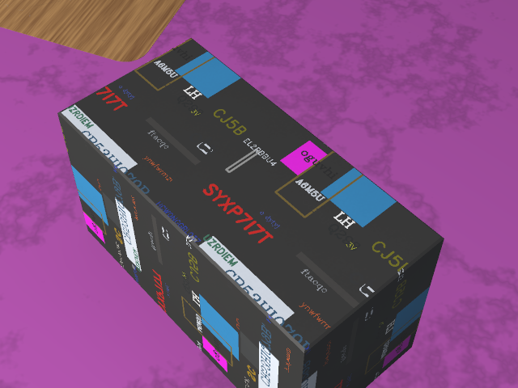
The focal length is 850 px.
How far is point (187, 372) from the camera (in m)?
0.312
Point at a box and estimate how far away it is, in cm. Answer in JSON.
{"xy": [248, 225], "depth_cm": 26.5}
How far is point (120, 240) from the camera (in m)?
0.321
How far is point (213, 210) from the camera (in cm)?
26.9
